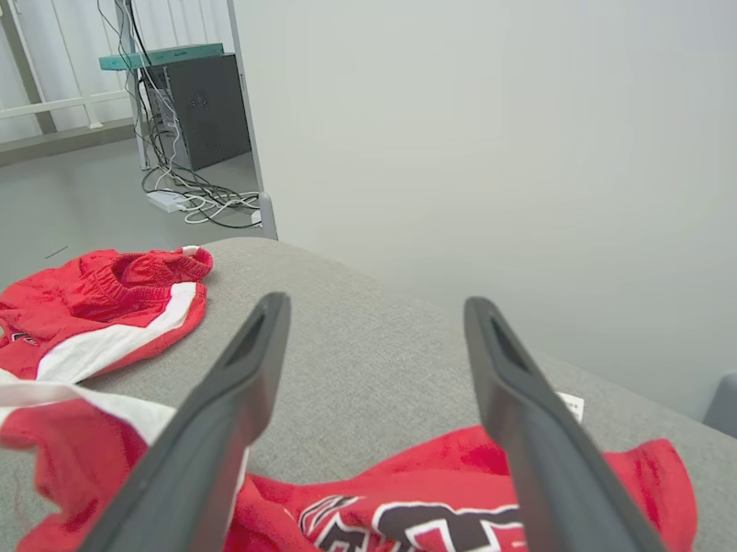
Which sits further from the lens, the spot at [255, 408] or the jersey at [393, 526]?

the jersey at [393, 526]

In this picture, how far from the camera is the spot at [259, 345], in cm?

Roughly 8.9 cm.

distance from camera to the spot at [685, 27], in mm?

Around 407 mm.

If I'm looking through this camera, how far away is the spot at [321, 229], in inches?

Around 38.8 in.

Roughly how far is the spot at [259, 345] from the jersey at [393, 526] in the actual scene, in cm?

Approximately 12.3 cm.

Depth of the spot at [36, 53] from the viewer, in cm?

The spot at [36, 53] sits about 234.8 cm away.

